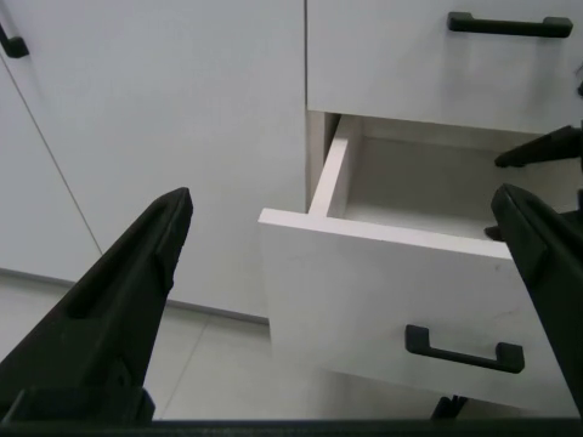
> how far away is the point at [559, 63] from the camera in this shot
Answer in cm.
35.7 centimeters
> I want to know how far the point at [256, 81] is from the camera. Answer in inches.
17.4 inches
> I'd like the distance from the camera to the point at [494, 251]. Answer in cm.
30.4 centimeters
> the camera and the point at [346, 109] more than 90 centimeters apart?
no
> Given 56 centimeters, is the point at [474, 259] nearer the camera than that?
yes
